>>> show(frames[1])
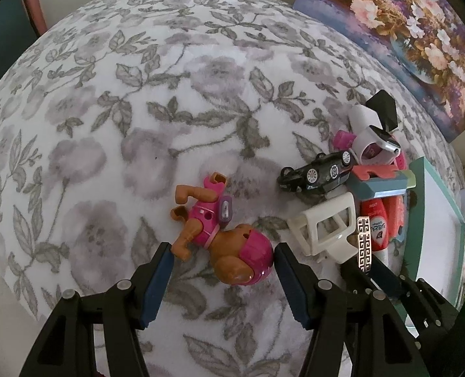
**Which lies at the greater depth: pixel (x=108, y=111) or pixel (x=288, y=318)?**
Pixel (x=108, y=111)

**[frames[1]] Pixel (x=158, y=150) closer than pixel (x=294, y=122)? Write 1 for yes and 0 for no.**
1

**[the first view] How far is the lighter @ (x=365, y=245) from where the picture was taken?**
14.8 cm

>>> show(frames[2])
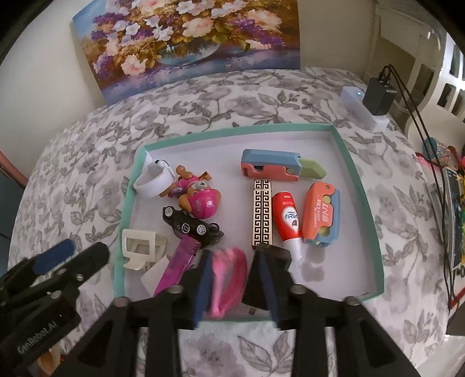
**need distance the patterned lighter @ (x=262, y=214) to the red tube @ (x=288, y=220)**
2.8 cm

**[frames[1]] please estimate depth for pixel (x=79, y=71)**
16.3 cm

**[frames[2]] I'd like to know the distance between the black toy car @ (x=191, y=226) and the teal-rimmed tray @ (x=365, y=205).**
19.8 cm

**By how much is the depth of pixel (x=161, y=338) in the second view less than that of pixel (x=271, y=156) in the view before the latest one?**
12.6 cm

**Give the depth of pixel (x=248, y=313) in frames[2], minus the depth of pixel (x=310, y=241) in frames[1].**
2.5 cm

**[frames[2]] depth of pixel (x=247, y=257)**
18.6 cm

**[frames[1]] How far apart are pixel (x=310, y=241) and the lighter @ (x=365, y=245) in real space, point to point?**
7.0 cm

